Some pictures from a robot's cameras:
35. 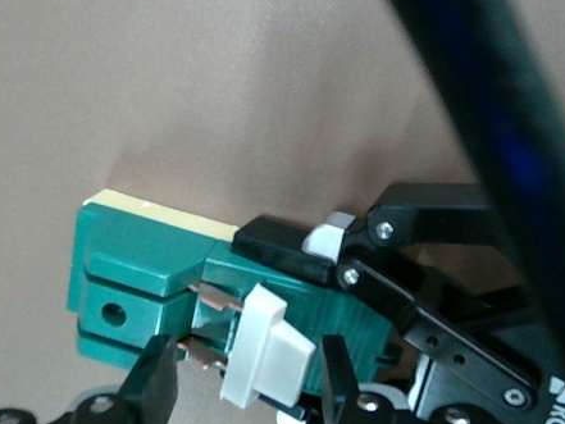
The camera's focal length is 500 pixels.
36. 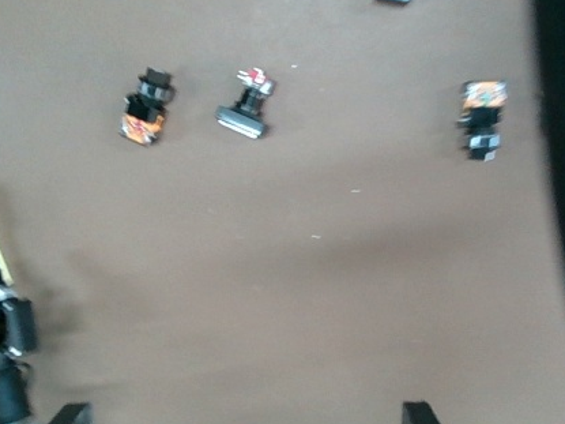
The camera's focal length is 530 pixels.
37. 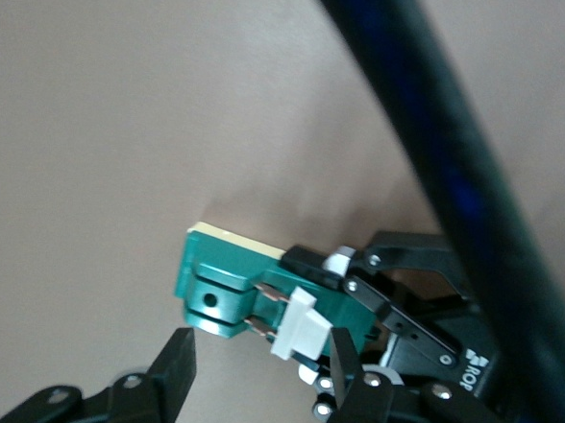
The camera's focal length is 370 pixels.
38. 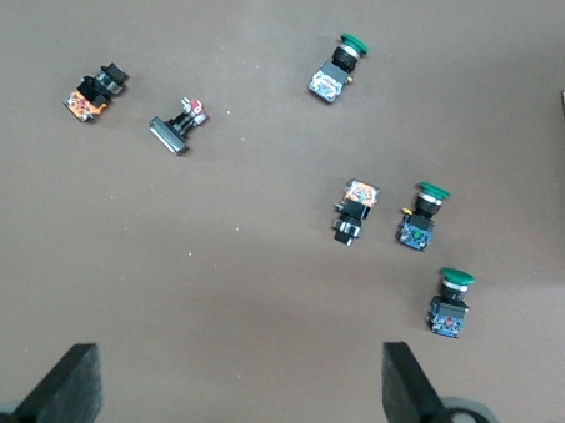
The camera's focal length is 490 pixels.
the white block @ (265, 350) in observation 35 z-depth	15.6cm.
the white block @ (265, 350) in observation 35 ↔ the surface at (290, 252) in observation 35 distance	3.1cm.
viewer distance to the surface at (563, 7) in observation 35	15.2cm.
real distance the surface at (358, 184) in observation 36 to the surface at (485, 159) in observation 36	13.0cm.
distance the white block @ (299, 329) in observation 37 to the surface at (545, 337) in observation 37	12.2cm.
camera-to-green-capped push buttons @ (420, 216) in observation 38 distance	58.3cm.
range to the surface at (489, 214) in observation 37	19.9cm.
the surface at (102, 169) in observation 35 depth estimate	19.6cm.
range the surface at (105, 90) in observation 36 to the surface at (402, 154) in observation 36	32.7cm.
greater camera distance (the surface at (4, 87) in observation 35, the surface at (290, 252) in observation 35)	The surface at (4, 87) in observation 35.
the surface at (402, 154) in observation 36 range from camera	55.3cm.
